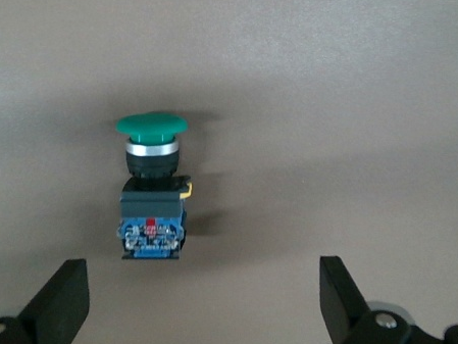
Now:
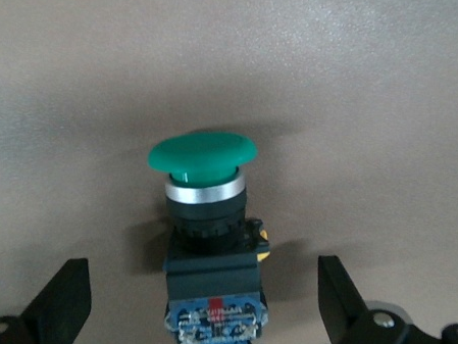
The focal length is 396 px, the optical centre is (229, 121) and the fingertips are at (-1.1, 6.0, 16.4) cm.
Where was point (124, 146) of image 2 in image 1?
[101, 118]
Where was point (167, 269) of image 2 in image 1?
[121, 197]
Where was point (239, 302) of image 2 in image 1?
[165, 223]
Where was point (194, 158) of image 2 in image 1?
[146, 126]
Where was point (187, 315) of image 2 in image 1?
[131, 228]
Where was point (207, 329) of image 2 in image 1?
[143, 239]
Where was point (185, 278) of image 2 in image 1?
[132, 203]
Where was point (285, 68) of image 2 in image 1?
[216, 76]
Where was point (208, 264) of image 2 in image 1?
[148, 196]
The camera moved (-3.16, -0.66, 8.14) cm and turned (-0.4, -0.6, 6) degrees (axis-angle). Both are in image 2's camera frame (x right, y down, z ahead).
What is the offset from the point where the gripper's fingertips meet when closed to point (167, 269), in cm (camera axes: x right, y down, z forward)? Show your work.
Same point in image 1: (121, 197)
Lens distortion: small
Corrected for the turn = (121, 197) rotated by (0.4, 0.6, -6) degrees = (134, 205)
Parallax in y = 205 - 269 = -64 px
Pixels from centre = 205 - 121 = 84 px
Depth = (focal length * move down - pixels from centre * move ahead) / parallax = (396 * (-0.66) - 84 * 8.14) / (-64) = (-261.36 - 683.76) / (-64) = -945.12 / (-64) = 14.8 cm
Right of the camera = (x - centre x) * depth / focal length = (167 - 229) * 14.8 / 396 = -2.3 cm
Down from the camera = (y - centre y) * depth / focal length = (269 - 121) * 14.8 / 396 = 5.5 cm
From the fingertips = (right, down, depth) - fingertips = (-2.3, 5.5, 14.8) - (-1.1, 6.0, 16.4) = (-1.2, -0.5, -1.6) cm
Would closing now pinch that exact spot? yes
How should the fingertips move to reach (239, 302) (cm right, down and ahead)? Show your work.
Same point in image 1: (165, 223)
Lens distortion: small
Corrected for the turn = (165, 223) rotated by (0.4, 0.6, -6) degrees = (180, 226)
Parallax in y = 226 - 302 = -76 px
Pixels from centre = 226 - 121 = 105 px
Depth = (focal length * move down - pixels from centre * move ahead) / parallax = (396 * (-0.66) - 105 * 8.14) / (-76) = (-261.36 - 854.7) / (-76) = -1116.06 / (-76) = 14.7 cm
Right of the camera = (x - centre x) * depth / focal length = (239 - 229) * 14.7 / 396 = 0.4 cm
Down from the camera = (y - centre y) * depth / focal length = (302 - 121) * 14.7 / 396 = 6.7 cm
From the fingertips = (right, down, depth) - fingertips = (0.4, 6.7, 14.7) - (-1.1, 6.0, 16.4) = (1.5, 0.7, -1.7) cm
Would closing now pinch that exact spot? yes
